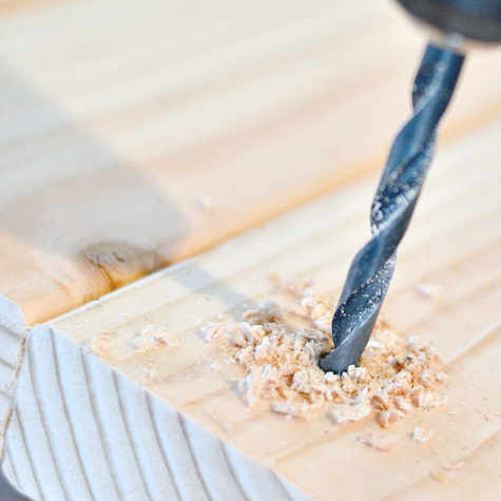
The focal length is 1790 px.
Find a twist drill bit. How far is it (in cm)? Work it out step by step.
Location: (392, 208)
Edges: (339, 372), (446, 50)
Apparent size = √((446 - 339)² + (372 - 50)²) = 339 px
Real size ≈ 6.1 cm
Depth = focal length × real size / apparent size = 1790 × 6.1 / 339 = 32.2 cm
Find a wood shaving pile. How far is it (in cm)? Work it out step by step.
Location: (312, 389)
Edges: (205, 326), (443, 400)
Apparent size = √((443 - 205)² + (400 - 326)²) = 249 px
Real size ≈ 4.9 cm
Depth = focal length × real size / apparent size = 1790 × 4.9 / 249 = 35.2 cm
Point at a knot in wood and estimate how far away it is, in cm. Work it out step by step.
Location: (116, 264)
Edges: (82, 268), (164, 258)
Apparent size = √((164 - 82)² + (268 - 258)²) = 83 px
Real size ≈ 1.7 cm
Depth = focal length × real size / apparent size = 1790 × 1.7 / 83 = 36.7 cm
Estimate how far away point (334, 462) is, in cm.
32.4
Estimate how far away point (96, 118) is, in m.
0.422
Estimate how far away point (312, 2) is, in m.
0.498
